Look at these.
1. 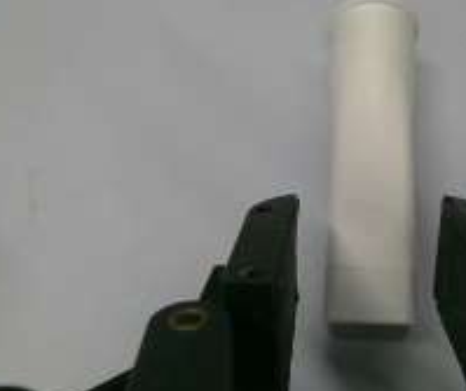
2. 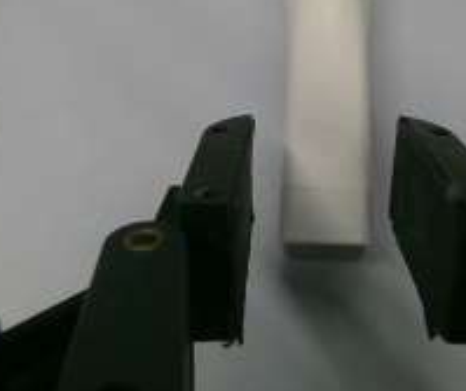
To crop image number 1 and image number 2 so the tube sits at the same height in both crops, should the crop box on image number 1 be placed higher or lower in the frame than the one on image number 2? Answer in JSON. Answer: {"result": "lower"}
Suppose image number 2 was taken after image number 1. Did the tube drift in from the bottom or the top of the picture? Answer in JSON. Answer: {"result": "the bottom"}
